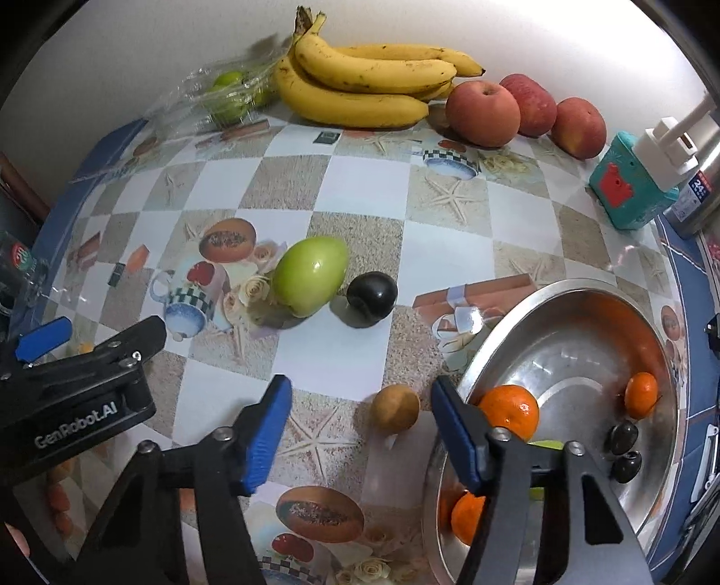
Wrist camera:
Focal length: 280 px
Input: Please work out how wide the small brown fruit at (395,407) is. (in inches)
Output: 1.1
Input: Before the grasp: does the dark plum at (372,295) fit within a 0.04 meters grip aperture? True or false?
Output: true
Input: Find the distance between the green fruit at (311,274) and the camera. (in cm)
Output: 14.3
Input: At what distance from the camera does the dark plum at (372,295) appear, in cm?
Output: 15.1
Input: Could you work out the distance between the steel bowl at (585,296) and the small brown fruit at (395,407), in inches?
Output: 5.6
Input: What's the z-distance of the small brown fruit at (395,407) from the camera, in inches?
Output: 5.2
